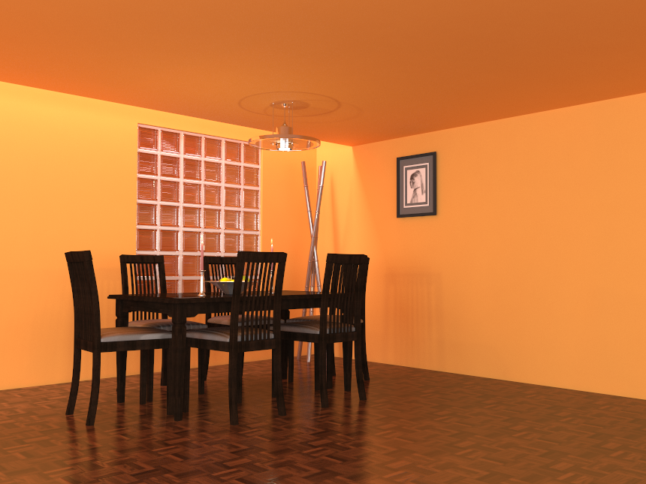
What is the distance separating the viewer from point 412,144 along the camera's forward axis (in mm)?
4951

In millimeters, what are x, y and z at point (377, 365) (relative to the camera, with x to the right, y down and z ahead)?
(406, 923, 4957)

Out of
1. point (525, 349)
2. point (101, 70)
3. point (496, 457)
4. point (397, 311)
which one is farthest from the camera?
point (397, 311)

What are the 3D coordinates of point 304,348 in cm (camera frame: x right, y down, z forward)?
(-15, 89, 555)

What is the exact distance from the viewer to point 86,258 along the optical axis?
3058 mm

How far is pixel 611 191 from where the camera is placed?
3.87 meters

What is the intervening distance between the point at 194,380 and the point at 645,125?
3089mm

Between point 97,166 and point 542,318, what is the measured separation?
3012 mm

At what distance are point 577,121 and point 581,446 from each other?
6.93 ft

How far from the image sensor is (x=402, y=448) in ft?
8.73

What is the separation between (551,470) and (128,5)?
232 cm

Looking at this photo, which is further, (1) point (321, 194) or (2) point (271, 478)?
(1) point (321, 194)

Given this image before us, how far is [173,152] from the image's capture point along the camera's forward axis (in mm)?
4759

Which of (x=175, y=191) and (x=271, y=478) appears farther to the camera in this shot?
(x=175, y=191)

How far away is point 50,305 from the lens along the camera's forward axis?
4.12 metres

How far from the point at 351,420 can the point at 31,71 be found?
2.36m

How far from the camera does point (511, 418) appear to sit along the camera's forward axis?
3.21 metres

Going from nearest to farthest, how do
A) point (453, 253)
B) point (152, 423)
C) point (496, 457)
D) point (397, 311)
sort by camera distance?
point (496, 457)
point (152, 423)
point (453, 253)
point (397, 311)

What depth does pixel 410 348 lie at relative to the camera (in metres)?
4.90

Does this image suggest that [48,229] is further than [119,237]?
No

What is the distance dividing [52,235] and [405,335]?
2541 millimetres

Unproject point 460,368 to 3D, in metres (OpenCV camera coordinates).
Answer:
(0.95, 0.87, 4.58)

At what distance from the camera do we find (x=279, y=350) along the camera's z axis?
3.28 m
